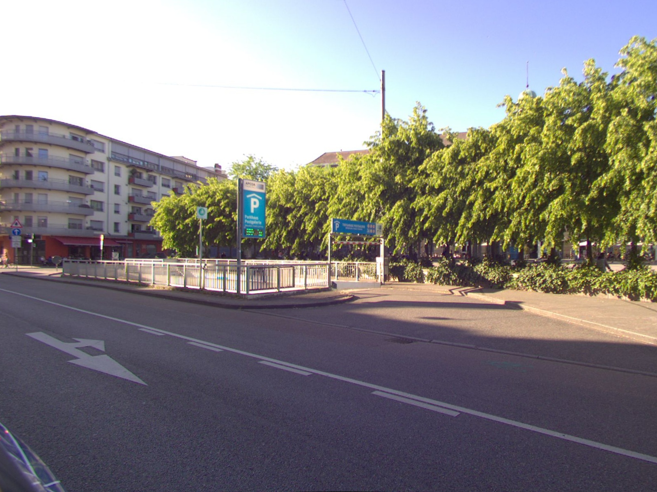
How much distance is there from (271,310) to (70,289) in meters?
12.8

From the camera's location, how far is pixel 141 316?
34.1 ft

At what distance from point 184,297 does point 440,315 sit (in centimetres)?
912

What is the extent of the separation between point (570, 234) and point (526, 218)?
148cm

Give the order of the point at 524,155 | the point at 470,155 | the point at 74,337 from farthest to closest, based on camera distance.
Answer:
the point at 470,155
the point at 524,155
the point at 74,337

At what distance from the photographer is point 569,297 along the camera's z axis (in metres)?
12.8

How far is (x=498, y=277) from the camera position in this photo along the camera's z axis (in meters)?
15.6

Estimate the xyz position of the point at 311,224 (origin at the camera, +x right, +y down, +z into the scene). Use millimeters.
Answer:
(-1083, -1330, 26097)

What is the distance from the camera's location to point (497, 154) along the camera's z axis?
14794 mm

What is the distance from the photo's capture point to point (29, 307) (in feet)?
39.6

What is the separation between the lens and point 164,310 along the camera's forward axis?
11.8 metres

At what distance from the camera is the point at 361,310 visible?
1143 cm

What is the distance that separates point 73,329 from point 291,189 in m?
20.5

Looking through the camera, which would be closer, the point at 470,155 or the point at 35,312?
the point at 35,312

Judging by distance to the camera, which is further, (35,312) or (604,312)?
(35,312)

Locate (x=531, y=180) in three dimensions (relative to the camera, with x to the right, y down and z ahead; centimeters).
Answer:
(686, -216, 1356)

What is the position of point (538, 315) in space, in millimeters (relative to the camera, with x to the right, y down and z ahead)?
(5269, 1701, 10064)

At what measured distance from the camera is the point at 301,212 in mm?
26894

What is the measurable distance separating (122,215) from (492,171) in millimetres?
61943

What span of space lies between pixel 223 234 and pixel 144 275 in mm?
15052

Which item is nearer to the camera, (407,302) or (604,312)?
(604,312)

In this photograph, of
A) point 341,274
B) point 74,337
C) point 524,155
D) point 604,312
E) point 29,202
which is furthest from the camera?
point 29,202

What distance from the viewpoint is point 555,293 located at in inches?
555
